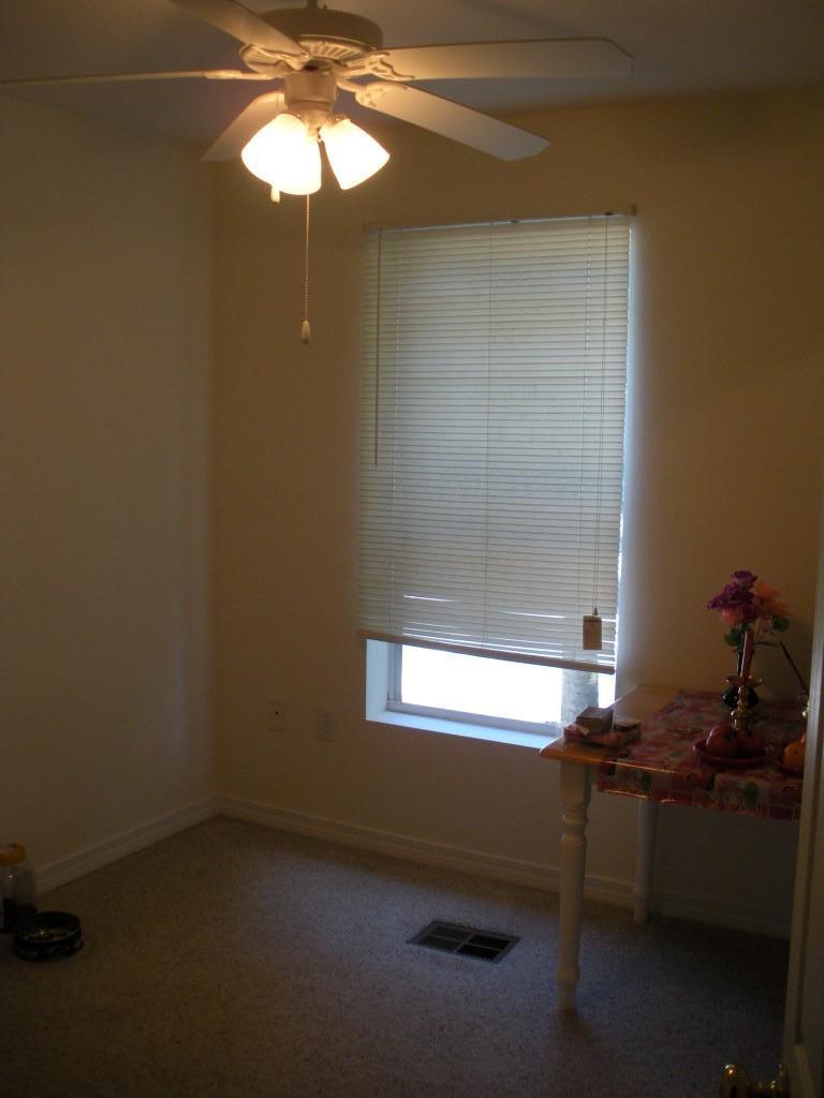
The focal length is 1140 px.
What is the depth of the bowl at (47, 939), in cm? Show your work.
Endpoints: (11, 936), (83, 936)
True size ≈ 20.6 cm
Apparent size = 83 − 11 = 72 px
Distance = focal length × true size / apparent size = 1140 × 20.6 / 72 = 326.2 cm
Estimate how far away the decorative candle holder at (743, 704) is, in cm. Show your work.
Endpoints: (740, 676), (740, 730)
True size ≈ 13.9 cm
Apparent size = 730 − 676 = 54 px
Distance = focal length × true size / apparent size = 1140 × 13.9 / 54 = 293.4 cm
